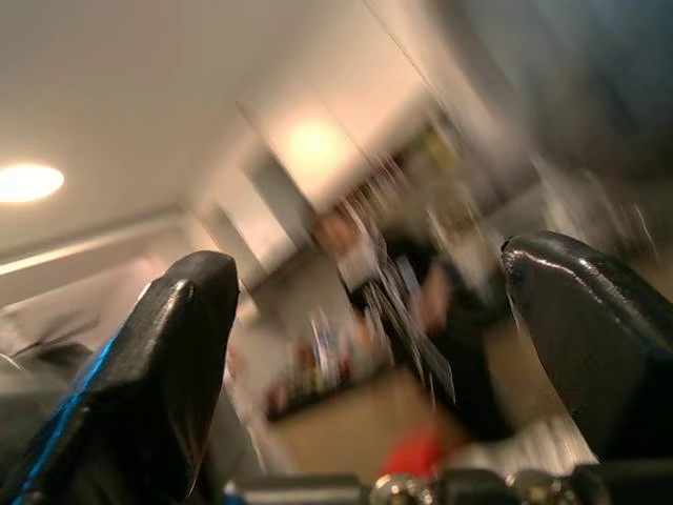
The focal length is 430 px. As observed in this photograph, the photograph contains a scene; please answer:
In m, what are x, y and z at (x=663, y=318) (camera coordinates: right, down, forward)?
(0.047, 0.010, 0.061)

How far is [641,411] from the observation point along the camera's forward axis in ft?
0.208

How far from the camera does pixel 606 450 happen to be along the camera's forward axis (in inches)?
2.84

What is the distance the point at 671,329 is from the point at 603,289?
0.019 metres

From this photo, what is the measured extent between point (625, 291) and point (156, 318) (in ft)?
0.244

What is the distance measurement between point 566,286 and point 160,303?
0.073m

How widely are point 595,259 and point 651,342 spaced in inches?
0.75

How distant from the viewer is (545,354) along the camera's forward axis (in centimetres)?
8.1

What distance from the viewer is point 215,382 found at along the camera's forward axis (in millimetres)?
75

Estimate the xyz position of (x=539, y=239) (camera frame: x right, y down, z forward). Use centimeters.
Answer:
(4.3, -0.2, 8.9)

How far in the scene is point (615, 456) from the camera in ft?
0.231

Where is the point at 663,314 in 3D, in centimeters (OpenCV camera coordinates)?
(4.7, 1.0, 6.1)

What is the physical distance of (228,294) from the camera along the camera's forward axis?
8.3 cm

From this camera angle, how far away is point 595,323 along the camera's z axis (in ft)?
0.235

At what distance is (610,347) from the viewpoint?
0.225 ft

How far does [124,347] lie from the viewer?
2.51 inches

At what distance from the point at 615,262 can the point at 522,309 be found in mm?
22
